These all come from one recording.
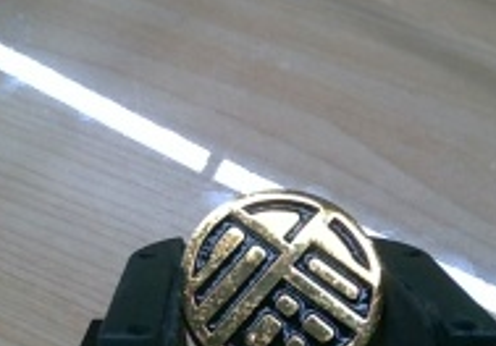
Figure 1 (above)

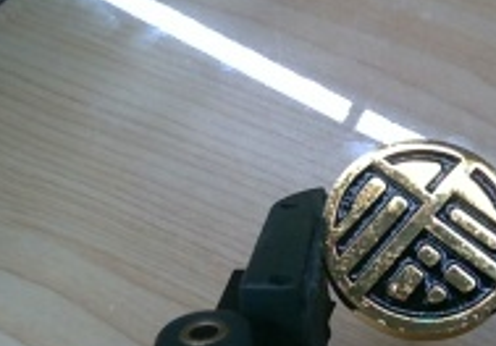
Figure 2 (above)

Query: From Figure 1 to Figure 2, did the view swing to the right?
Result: no
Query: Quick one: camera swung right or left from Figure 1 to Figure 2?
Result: left
